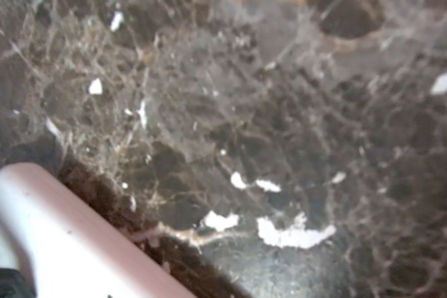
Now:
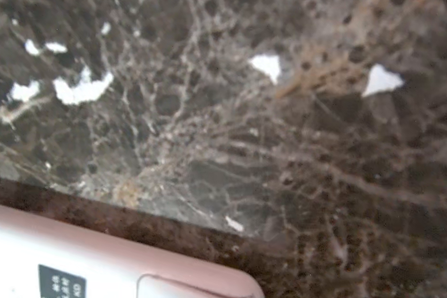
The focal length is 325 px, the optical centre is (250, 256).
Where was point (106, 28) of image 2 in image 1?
[339, 178]
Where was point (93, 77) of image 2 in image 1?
[308, 225]
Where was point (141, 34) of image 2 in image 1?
[388, 192]
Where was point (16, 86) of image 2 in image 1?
[212, 214]
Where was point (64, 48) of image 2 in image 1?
[278, 189]
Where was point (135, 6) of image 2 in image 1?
[387, 161]
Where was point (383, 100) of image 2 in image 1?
out of view
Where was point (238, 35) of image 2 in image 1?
out of view
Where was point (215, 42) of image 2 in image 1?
out of view
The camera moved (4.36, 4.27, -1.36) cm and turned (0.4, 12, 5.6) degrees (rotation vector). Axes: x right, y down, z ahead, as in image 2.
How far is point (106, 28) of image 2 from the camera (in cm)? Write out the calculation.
Same point in image 1: (339, 178)
Lens distortion: small, but non-square pixels can throw off triangulation
Depth ~ 9.2 cm
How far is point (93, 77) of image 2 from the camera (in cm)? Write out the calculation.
Same point in image 1: (308, 225)
Lens distortion: small, but non-square pixels can throw off triangulation
Depth ~ 9.7 cm
